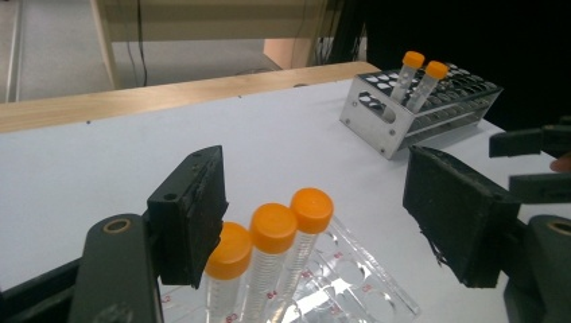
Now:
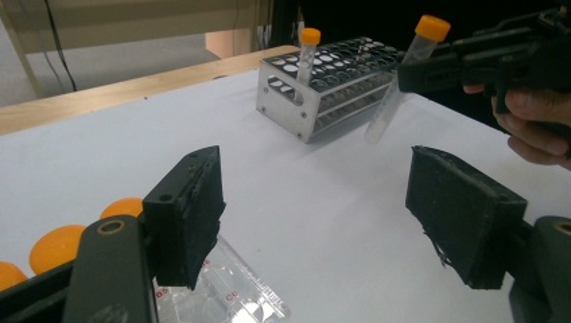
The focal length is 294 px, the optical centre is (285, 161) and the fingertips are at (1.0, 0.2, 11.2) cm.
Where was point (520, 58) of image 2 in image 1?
out of view
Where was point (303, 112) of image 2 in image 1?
[392, 130]
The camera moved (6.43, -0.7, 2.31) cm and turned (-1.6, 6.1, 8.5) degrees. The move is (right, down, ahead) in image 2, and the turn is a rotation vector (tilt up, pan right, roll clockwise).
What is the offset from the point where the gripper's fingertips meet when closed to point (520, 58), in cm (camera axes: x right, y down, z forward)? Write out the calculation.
In image 1: out of view, so can't triangulate
Estimated depth ≈ 17.6 cm
Right of the camera ≈ 14.3 cm
Down from the camera ≈ -6.3 cm
From the fingertips = (right, down, depth) - fingertips = (14.3, -6.3, 17.6) - (1.0, 0.2, 11.2) = (13.3, -6.5, 6.4) cm
Between the fingers? no
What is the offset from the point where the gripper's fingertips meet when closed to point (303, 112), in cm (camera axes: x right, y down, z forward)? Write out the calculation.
In image 1: (392, 130)
Lens distortion: small
With the camera's turn undone = (392, 130) rotated by (1.6, -6.1, -8.5) degrees = (352, 110)
Parallax in x = 352 - 303 = 49 px
Pixels from centre = 352 - 285 = 67 px
Depth = (focal length × move right - pixels from centre × move ahead) / parallax = (294 × 6.43 - 67 × 2.31) / 49 = (1890.42 - 154.77) / 49 = 1735.65 / 49 = 35.4 cm
Right of the camera ≈ 2.3 cm
Down from the camera ≈ -6.0 cm
From the fingertips = (right, down, depth) - fingertips = (2.3, -6.0, 35.4) - (1.0, 0.2, 11.2) = (1.3, -6.2, 24.2) cm
Between the fingers? no
